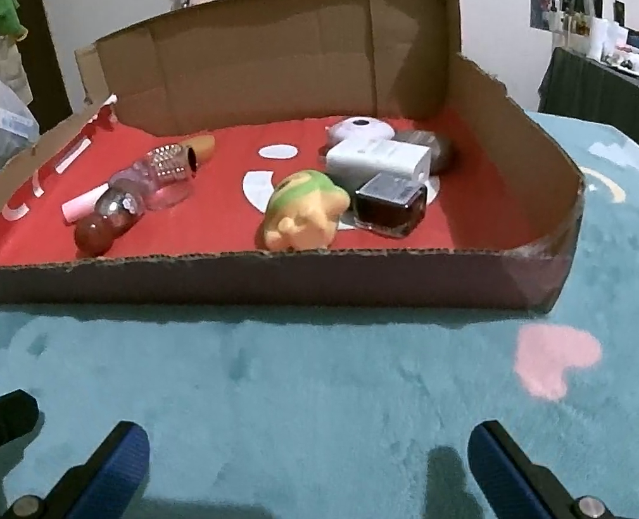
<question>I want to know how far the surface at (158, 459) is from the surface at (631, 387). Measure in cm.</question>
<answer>19.9</answer>
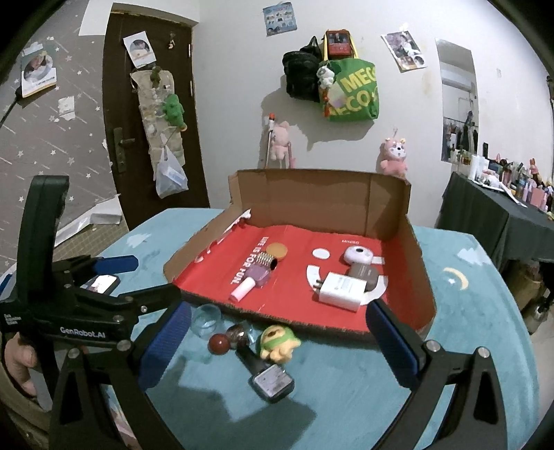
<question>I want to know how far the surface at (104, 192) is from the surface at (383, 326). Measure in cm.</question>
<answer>118.7</answer>
